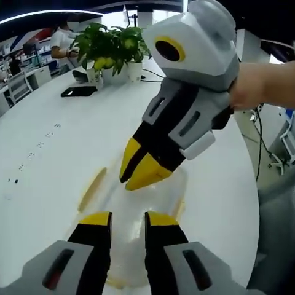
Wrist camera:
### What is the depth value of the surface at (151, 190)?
about 22.6cm

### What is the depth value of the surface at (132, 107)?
about 41.2cm

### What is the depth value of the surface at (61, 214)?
about 16.8cm

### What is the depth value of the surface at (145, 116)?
about 14.0cm

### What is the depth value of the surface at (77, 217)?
about 17.1cm

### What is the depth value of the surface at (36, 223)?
about 14.0cm

